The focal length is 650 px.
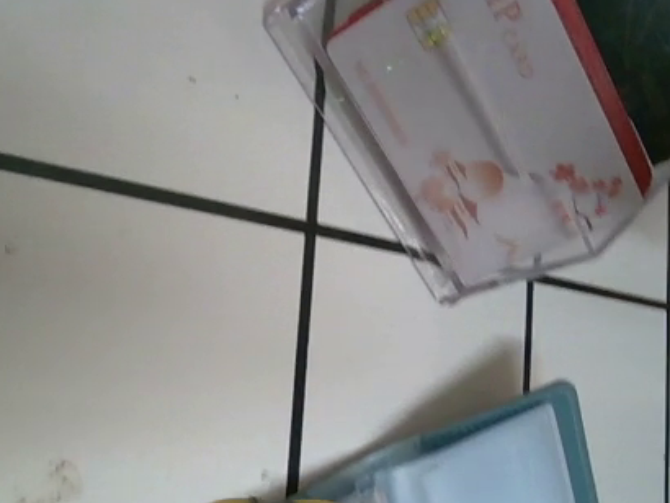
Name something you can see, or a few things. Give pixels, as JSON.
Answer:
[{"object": "clear box", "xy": [301, 40]}]

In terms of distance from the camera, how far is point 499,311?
0.764 ft

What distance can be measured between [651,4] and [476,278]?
88 millimetres

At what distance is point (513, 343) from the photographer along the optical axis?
236mm

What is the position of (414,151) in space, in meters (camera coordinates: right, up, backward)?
(0.023, 0.029, -0.194)

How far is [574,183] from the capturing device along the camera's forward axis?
7.47 inches

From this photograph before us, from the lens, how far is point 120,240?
150 mm

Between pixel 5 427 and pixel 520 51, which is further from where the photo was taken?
pixel 520 51

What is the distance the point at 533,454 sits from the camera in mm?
225

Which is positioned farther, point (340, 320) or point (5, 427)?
point (340, 320)

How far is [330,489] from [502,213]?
94 millimetres

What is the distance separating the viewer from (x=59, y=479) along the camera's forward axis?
135mm

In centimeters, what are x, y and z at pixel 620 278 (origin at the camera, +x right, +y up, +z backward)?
(11.9, -1.2, -28.3)

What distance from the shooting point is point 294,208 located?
0.600 feet

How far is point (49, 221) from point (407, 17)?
10.7 cm

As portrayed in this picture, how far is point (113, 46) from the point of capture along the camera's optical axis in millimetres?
154

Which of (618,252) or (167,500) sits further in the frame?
(618,252)

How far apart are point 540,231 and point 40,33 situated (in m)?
0.144
